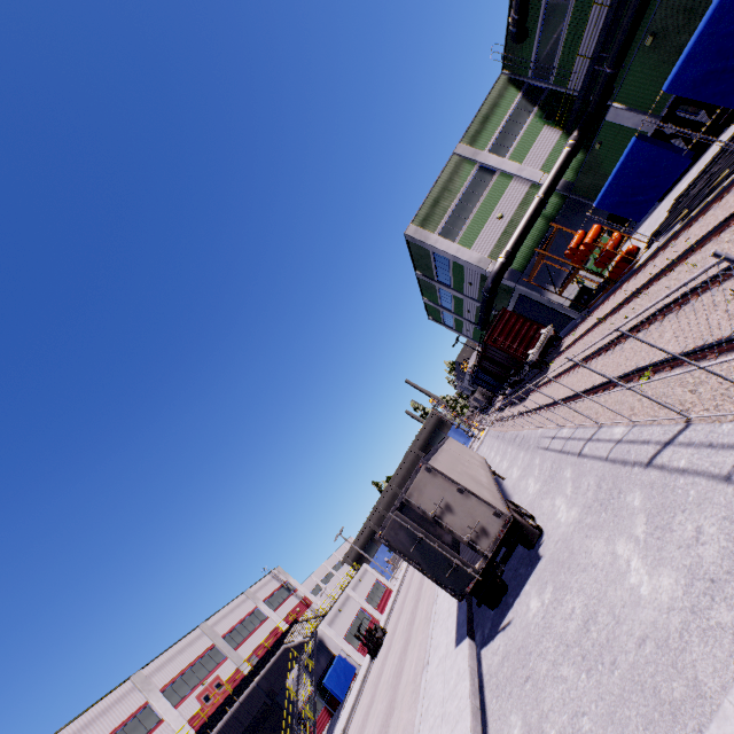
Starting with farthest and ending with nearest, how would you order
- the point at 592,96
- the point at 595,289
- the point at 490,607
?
the point at 592,96, the point at 595,289, the point at 490,607

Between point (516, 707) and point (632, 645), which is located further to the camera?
point (516, 707)

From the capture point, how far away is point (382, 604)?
43.4m

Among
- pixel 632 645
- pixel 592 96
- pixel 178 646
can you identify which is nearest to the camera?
pixel 632 645

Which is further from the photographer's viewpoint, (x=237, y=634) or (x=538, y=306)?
(x=237, y=634)

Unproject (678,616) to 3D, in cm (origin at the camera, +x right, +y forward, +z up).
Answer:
(398, 469, -319)

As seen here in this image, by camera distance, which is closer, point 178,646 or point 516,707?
point 516,707

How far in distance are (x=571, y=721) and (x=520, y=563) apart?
19.6 ft

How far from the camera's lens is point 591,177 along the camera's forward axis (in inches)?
1013

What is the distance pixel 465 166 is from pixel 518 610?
31.6 m

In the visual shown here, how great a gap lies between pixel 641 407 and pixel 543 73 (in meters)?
33.6

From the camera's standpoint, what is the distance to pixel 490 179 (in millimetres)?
30078

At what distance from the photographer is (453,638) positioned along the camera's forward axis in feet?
37.7

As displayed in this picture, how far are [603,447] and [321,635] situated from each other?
35.0 m

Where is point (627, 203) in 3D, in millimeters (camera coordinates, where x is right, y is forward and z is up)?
(10653, 14984, 6673)

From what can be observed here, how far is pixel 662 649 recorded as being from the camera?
183 inches

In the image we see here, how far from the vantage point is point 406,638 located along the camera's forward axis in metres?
20.8

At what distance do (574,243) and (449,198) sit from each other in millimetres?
13716

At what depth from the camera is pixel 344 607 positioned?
39031 millimetres

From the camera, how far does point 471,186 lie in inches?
1195

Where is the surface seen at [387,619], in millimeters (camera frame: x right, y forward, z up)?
(1907, 34875, -24031)

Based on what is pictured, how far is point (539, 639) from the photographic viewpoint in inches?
300

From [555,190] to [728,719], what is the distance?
32.5 meters
